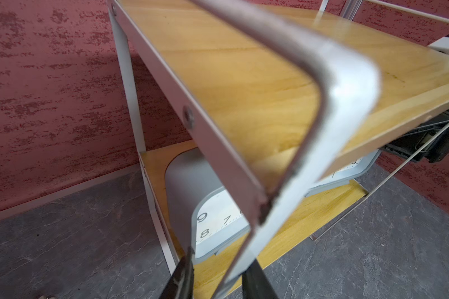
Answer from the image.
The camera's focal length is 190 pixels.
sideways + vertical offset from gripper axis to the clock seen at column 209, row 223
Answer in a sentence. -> Go 0.7 centimetres left and 2.7 centimetres down.
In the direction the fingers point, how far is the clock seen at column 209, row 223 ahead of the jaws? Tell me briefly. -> Around 5.2 centimetres to go.
